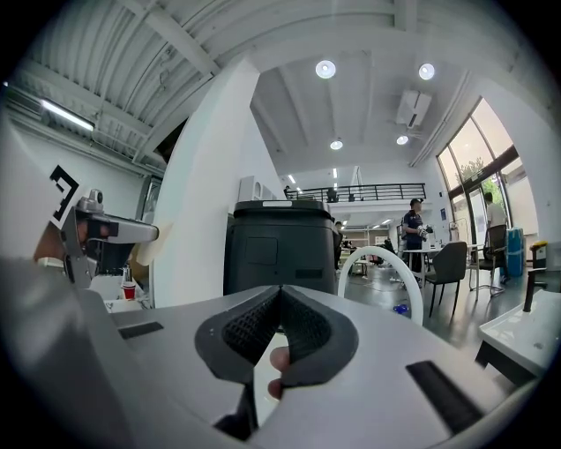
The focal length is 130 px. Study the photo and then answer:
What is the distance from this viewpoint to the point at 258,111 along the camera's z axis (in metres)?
4.114

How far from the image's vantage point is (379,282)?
8.505 ft

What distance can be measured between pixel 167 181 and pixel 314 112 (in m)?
5.405

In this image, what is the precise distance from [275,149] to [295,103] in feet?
8.022

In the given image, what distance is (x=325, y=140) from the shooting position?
16.259 ft

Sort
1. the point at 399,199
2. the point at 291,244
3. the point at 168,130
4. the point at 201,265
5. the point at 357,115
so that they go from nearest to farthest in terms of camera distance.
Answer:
the point at 201,265 → the point at 291,244 → the point at 168,130 → the point at 357,115 → the point at 399,199

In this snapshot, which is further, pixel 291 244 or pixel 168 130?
pixel 168 130

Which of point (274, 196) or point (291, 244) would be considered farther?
point (274, 196)

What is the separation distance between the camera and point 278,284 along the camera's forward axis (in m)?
0.569

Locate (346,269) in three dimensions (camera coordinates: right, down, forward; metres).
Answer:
(0.149, 0.103, 0.277)

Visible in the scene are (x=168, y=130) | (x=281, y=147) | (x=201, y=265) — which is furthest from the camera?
(x=281, y=147)

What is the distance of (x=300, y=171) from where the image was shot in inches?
256.55

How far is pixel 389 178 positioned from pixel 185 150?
6962 mm

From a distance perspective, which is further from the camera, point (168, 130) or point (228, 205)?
point (168, 130)

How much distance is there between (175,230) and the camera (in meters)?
0.393

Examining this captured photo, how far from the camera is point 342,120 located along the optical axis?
3.882m

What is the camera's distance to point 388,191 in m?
4.547

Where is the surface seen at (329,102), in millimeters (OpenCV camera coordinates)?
(1645, -4076, 3356)

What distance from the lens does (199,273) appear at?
46.0cm

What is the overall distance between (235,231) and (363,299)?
8.010 ft

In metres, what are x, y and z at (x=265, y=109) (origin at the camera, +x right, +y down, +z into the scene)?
(-0.582, -4.303, 4.042)

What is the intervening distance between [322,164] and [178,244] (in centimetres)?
674.2

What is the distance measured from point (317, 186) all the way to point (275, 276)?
268.67 inches
